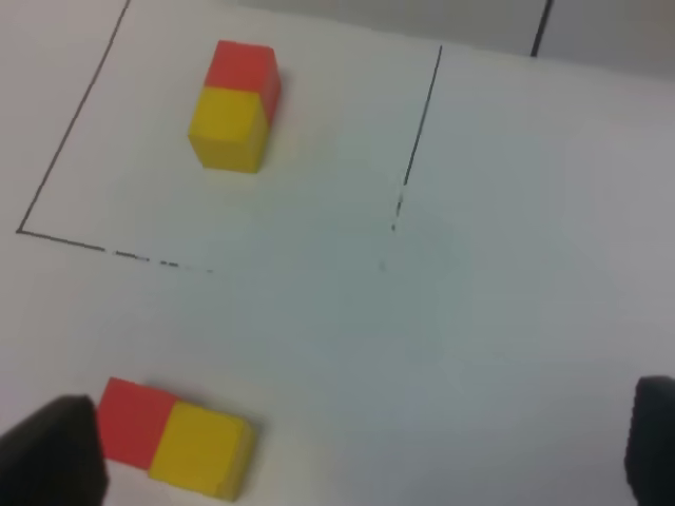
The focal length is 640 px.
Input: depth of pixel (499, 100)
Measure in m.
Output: 0.509m
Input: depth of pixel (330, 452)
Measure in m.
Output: 0.389m
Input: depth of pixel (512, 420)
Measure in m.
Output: 0.400m
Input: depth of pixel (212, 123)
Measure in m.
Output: 0.462m
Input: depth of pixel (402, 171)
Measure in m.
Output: 0.480m
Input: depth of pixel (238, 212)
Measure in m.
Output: 0.464m
